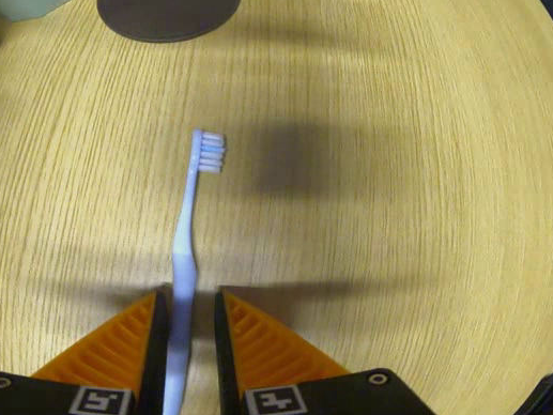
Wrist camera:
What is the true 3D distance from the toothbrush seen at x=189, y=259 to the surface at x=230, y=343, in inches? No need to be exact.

They're about 2 inches apart.

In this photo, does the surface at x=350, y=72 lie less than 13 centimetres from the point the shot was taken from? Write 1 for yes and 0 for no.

0

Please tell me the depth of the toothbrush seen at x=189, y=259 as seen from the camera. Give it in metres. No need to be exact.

Close to 0.14 metres.

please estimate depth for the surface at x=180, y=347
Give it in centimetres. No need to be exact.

Estimated at 13 centimetres.

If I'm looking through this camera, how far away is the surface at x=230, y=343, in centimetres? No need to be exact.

Looks like 11 centimetres.

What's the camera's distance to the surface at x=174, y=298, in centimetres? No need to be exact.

Somewhere near 14 centimetres.

